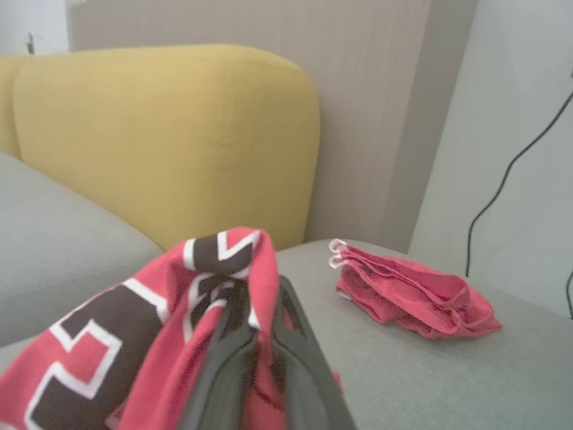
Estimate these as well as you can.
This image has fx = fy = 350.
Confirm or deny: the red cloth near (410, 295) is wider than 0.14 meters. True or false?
False

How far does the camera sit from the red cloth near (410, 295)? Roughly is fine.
Around 36 centimeters

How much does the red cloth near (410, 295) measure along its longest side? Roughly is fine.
Around 20 centimeters

